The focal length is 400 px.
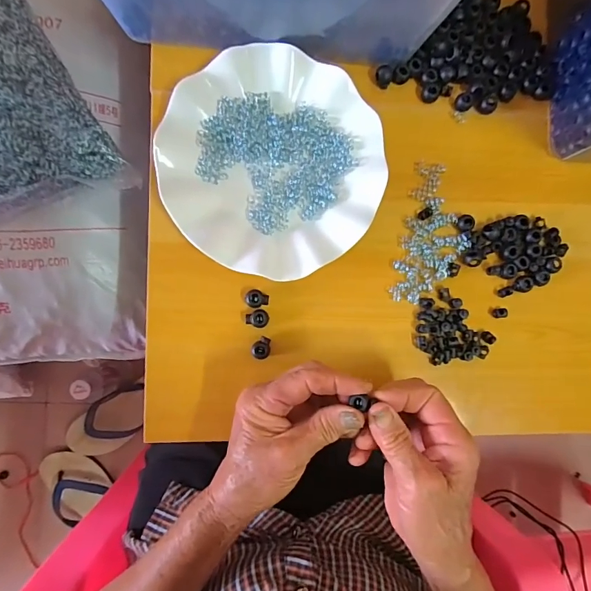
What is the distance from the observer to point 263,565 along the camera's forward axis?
300 millimetres

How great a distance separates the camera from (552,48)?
1.252 ft

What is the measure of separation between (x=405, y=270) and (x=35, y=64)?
38.4 centimetres

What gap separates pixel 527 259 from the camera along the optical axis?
1.178ft

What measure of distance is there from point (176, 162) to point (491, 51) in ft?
0.975

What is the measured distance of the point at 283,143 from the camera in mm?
348

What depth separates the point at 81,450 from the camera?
0.758 metres

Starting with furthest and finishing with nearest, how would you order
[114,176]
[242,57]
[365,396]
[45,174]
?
[114,176] > [45,174] > [242,57] > [365,396]

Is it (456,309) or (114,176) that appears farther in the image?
(114,176)

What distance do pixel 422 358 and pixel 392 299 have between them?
0.060 meters

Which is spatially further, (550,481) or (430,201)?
(550,481)

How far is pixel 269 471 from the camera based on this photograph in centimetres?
26.4

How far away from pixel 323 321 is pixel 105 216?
0.260 meters

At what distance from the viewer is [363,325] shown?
35.5cm

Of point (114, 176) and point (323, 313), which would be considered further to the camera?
point (114, 176)

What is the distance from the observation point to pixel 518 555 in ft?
1.290

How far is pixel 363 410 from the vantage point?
27.6 cm

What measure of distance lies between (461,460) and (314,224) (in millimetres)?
212

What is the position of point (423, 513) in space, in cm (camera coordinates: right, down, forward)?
(8.2, 13.9, 24.7)

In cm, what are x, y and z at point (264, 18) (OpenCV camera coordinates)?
(-2.4, -22.1, 33.1)

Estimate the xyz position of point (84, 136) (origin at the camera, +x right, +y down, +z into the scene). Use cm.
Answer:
(-19.8, -14.9, 38.8)

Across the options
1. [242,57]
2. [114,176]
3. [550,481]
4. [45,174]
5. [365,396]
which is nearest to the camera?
[365,396]

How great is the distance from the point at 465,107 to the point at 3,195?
0.429 meters
